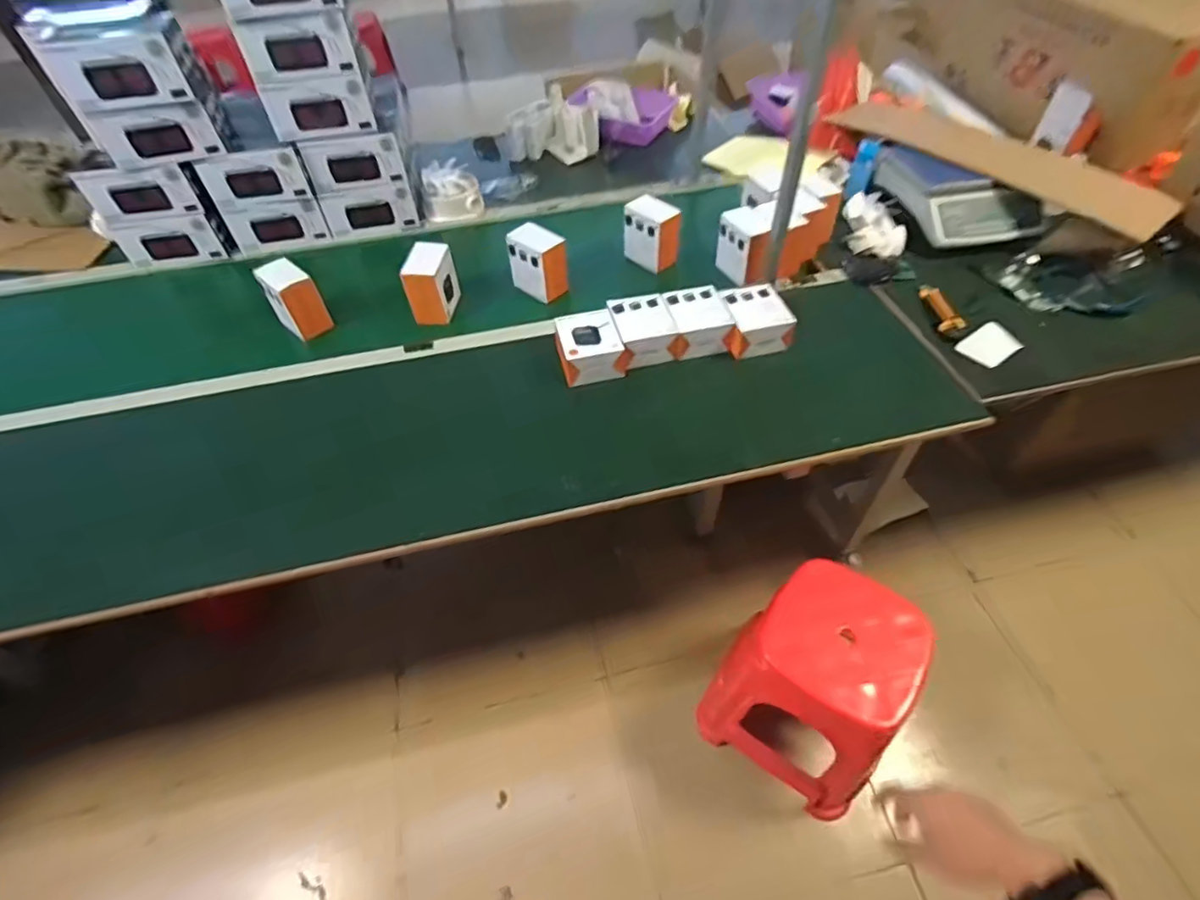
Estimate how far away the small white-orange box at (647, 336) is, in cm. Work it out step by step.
Edges: (633, 296), (657, 364)
Actual size ≈ 12.5 cm
Size in the image = √((657 - 633)² + (364 - 296)²) = 72 px
Focal length ≈ 580 px
Depth = focal length · actual size / size in the image = 580 · 12.5 / 72 = 100.7 cm
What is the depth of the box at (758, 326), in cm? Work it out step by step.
Edges: (726, 339), (796, 328)
Actual size ≈ 12.2 cm
Size in the image = √((796 - 726)² + (339 - 328)²) = 71 px
Depth = focal length · actual size / size in the image = 580 · 12.2 / 71 = 99.7 cm
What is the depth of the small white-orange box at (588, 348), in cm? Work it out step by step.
Edges: (586, 311), (601, 382)
Actual size ≈ 12.2 cm
Size in the image = √((601 - 586)² + (382 - 311)²) = 73 px
Depth = focal length · actual size / size in the image = 580 · 12.2 / 73 = 96.9 cm
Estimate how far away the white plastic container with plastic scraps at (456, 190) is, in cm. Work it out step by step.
Edges: (421, 196), (483, 197)
Actual size ≈ 13.8 cm
Size in the image = √((483 - 421)² + (197 - 196)²) = 62 px
Depth = focal length · actual size / size in the image = 580 · 13.8 / 62 = 129.1 cm
